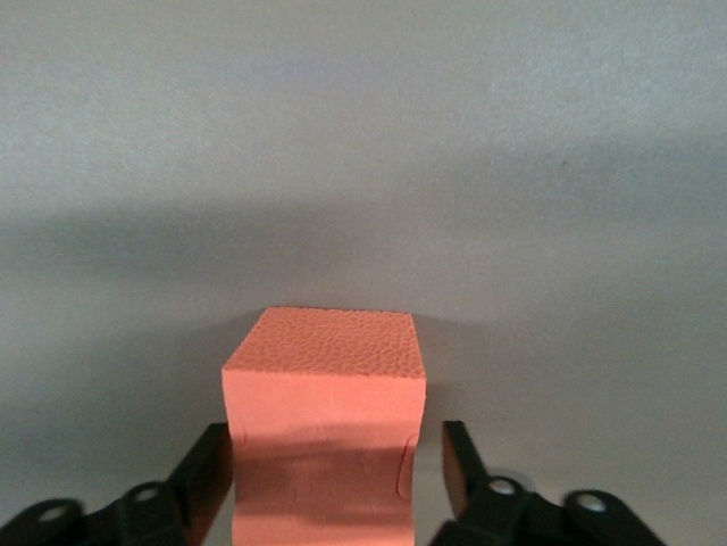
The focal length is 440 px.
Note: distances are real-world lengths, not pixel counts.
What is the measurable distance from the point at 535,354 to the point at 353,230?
87 mm

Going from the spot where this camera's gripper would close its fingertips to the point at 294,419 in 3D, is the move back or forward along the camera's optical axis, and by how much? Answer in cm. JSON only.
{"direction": "back", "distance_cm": 3.3}

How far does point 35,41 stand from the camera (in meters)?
0.15

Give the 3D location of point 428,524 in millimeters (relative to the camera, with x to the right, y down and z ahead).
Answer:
(27, 110, 192)

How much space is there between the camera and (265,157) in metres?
0.16

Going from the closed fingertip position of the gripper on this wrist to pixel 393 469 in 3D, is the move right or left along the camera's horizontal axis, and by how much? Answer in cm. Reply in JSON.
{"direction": "right", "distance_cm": 1.9}

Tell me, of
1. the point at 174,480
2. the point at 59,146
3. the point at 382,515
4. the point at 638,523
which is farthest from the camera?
the point at 59,146

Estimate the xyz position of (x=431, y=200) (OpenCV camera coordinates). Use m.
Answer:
(0.024, -0.027, 0.163)

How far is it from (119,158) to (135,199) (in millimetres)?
16

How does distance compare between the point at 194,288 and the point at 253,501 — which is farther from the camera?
the point at 194,288

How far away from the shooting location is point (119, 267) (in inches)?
6.78

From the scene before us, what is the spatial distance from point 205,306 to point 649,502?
204 millimetres

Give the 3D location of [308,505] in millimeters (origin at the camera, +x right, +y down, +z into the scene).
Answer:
(-18, 73, 139)

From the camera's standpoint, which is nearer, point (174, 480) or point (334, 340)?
point (174, 480)

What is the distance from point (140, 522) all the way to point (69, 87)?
0.15 m

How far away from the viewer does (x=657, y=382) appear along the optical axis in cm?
17.5

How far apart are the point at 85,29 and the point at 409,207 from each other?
13.1 cm

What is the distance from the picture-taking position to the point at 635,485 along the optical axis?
185 mm

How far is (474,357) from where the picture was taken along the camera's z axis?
17.6 cm

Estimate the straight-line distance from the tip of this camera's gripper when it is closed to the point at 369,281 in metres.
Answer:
0.06

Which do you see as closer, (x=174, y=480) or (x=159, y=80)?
(x=174, y=480)

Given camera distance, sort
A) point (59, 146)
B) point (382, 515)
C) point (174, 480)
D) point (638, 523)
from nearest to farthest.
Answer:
point (638, 523) < point (174, 480) < point (382, 515) < point (59, 146)

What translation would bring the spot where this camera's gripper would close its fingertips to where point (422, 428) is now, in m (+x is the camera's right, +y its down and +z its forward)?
(0.034, 0.004, 0.017)

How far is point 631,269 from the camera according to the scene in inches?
6.49

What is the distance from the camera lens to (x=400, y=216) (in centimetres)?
16.4

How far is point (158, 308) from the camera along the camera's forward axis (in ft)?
0.57

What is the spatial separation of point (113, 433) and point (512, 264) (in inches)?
7.20
